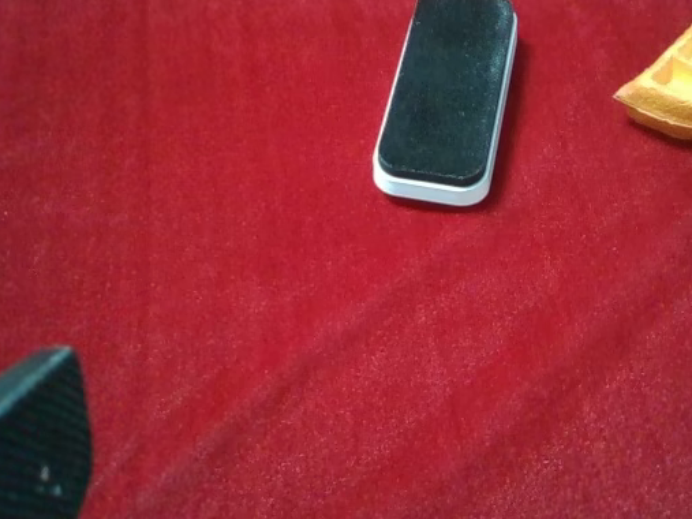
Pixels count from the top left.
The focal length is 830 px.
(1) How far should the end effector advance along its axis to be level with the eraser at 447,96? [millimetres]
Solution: 306 millimetres.
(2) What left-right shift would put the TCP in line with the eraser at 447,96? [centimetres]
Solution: 2.4 centimetres right, roughly.
